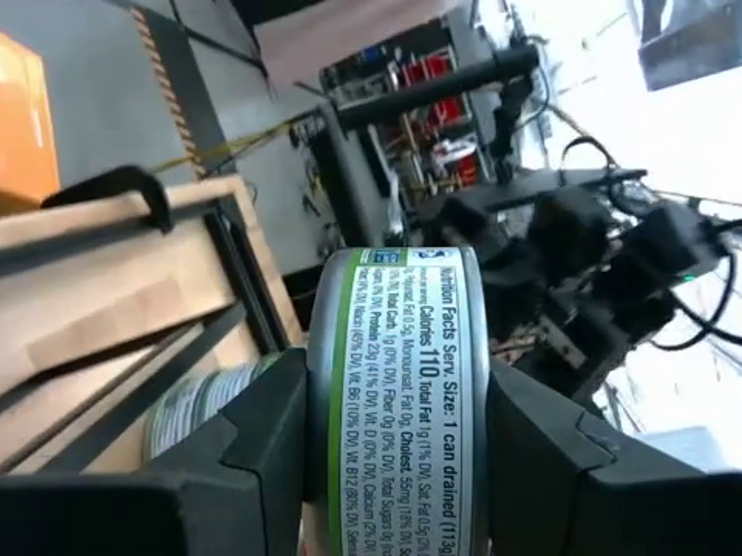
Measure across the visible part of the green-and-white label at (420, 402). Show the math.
Real size ~ 2.4 cm
Opposite edges: (331, 402), (472, 402)
Apparent size = 472 - 331 = 141 px
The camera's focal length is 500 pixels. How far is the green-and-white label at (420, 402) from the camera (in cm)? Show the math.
Distance from the camera = focal length * real size / apparent size = 500 * 2.4 / 141 = 8.5 cm
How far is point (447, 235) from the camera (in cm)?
43.0
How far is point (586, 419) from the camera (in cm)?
7.1
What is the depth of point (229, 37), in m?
3.460
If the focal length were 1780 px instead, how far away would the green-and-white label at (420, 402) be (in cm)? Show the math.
Distance from the camera = focal length * real size / apparent size = 1780 * 2.4 / 141 = 30.3 cm
